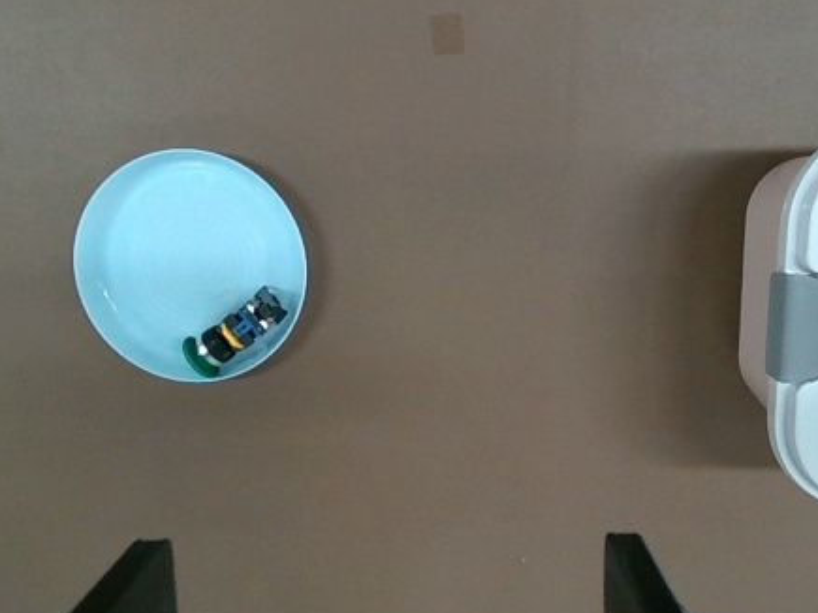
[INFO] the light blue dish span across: 0.186 m
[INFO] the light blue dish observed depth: 0.583 m
